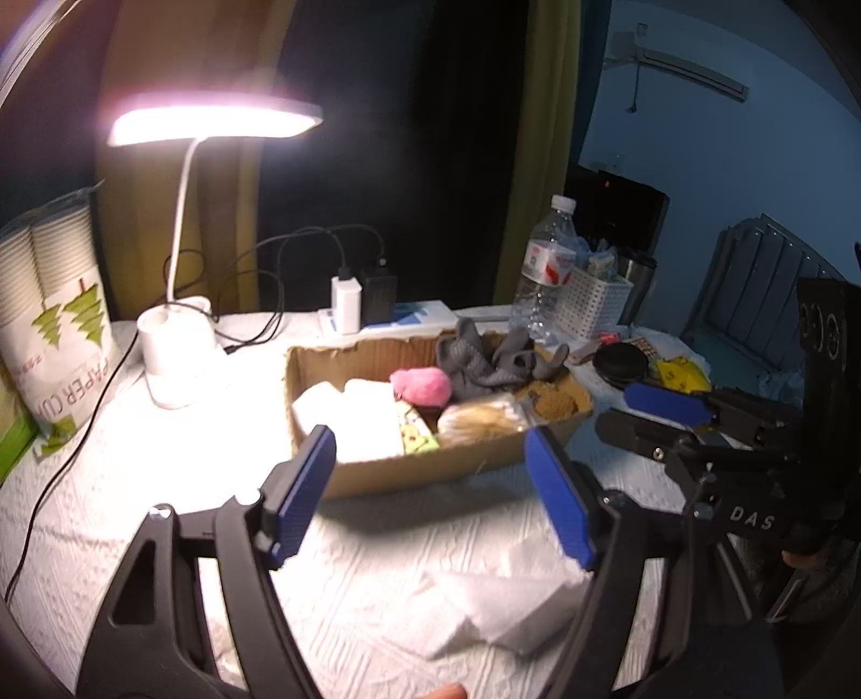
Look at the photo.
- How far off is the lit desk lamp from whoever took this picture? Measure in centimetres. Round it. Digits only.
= 28
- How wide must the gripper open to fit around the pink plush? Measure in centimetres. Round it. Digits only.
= 5
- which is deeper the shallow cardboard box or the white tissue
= shallow cardboard box
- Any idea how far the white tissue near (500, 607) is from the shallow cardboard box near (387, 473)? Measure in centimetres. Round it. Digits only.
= 12
